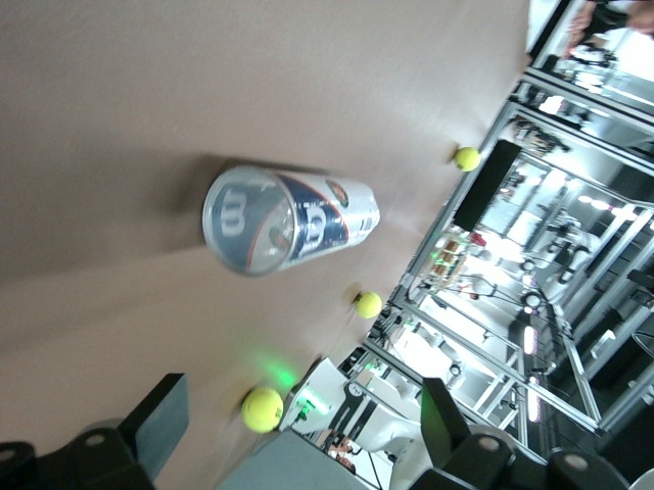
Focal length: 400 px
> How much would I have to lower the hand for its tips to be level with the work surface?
about 14.4 cm
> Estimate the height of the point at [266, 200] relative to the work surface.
about 3.8 cm
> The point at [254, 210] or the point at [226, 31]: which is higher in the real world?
the point at [254, 210]
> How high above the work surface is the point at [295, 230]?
about 6.3 cm
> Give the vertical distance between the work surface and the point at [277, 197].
about 4.3 cm
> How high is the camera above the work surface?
about 16.7 cm
